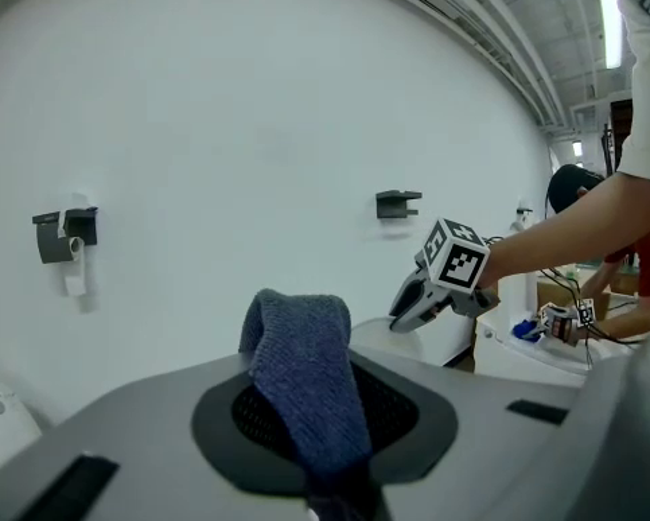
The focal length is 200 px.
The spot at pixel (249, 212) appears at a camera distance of 0.58 m.
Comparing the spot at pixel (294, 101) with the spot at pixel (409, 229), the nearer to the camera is the spot at pixel (294, 101).
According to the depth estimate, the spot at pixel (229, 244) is 0.57 m from the camera.
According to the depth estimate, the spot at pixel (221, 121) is 0.50 m from the camera.
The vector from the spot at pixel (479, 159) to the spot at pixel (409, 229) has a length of 0.89 m.
